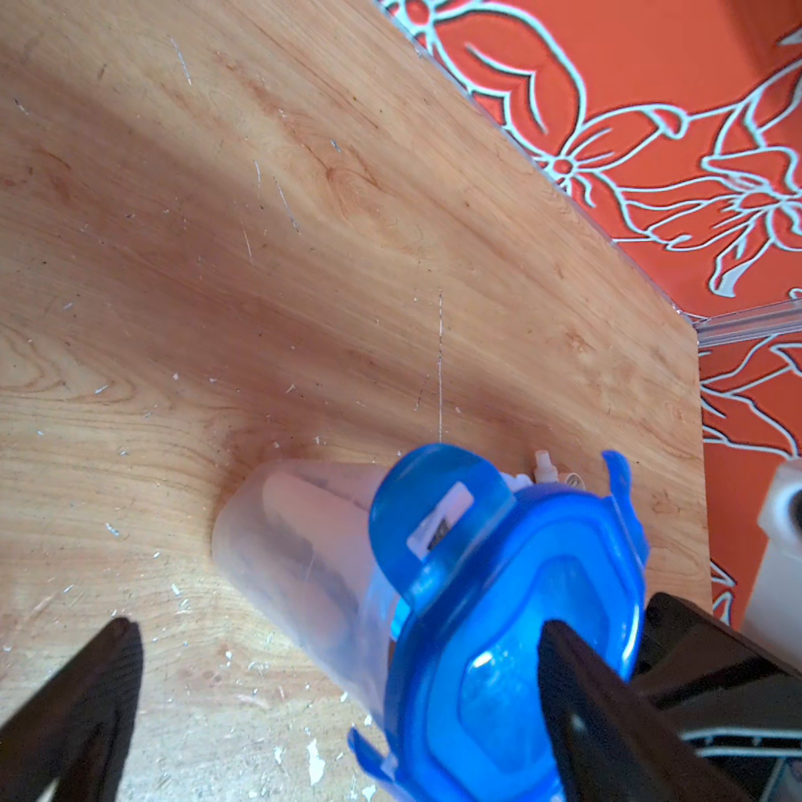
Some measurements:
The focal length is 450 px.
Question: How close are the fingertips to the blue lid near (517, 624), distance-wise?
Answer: Approximately 48 millimetres

